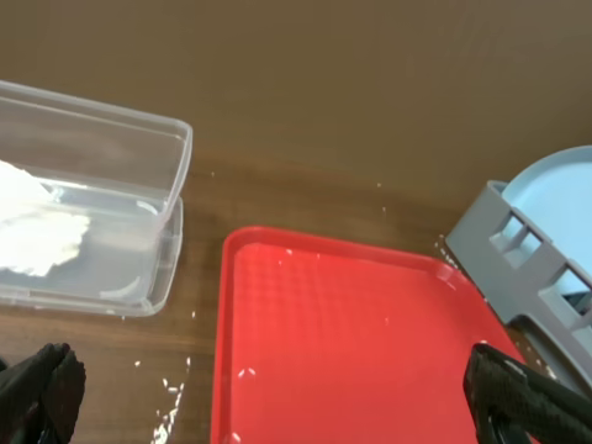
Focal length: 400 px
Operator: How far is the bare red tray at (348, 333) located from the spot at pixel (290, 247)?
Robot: 124 millimetres
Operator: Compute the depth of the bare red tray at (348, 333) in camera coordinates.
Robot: 381 millimetres
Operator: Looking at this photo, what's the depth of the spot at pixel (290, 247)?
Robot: 461 millimetres
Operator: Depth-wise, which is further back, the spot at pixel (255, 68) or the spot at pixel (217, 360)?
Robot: The spot at pixel (255, 68)
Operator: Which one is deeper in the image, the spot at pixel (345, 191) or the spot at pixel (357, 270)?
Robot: The spot at pixel (345, 191)
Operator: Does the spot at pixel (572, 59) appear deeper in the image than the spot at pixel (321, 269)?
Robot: Yes
